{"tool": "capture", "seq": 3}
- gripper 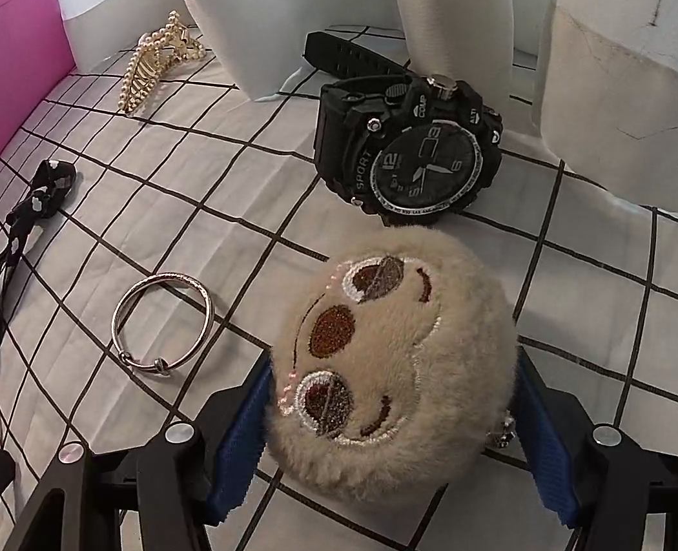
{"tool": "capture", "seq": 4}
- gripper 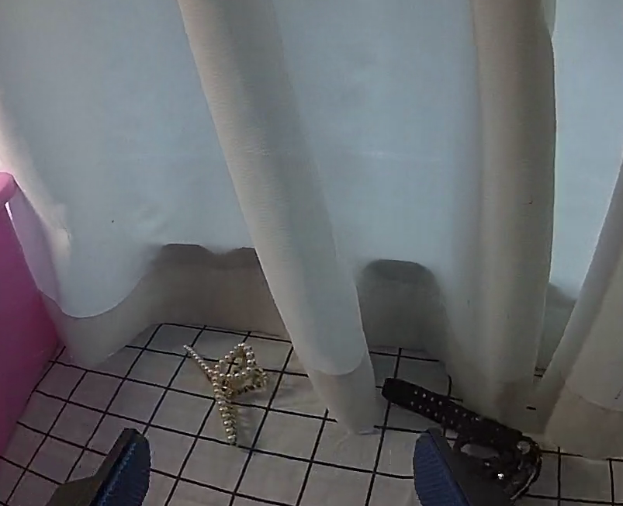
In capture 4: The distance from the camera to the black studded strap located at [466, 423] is 32.4 cm.
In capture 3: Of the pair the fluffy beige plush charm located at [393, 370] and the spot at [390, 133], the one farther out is the spot at [390, 133].
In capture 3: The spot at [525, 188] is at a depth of 14.7 cm.
